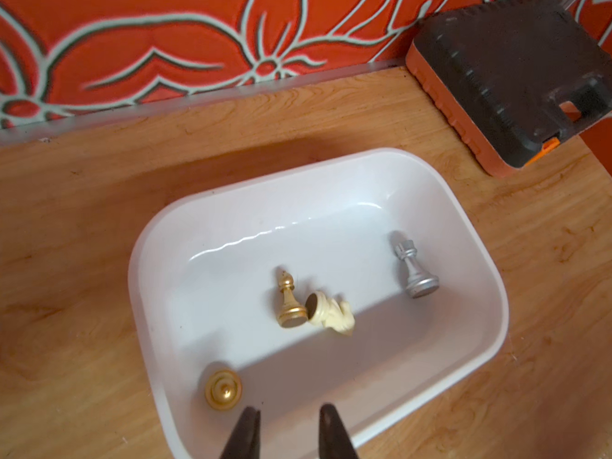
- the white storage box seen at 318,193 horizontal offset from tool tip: right by 2.6 cm
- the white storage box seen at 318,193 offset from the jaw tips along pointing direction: 18.9 cm
